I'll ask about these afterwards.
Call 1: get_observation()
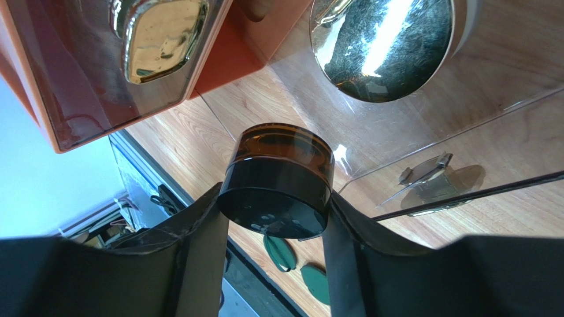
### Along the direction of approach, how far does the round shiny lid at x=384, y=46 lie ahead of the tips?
1.7 centimeters

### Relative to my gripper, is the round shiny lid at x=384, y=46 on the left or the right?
Right

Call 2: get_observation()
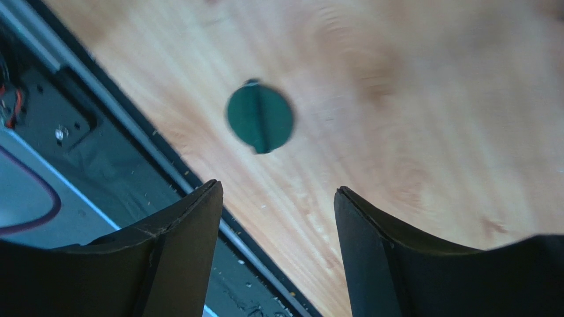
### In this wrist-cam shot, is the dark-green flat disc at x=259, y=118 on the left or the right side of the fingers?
Left

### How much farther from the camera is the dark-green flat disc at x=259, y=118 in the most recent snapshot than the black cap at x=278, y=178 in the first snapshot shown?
10.2 centimeters

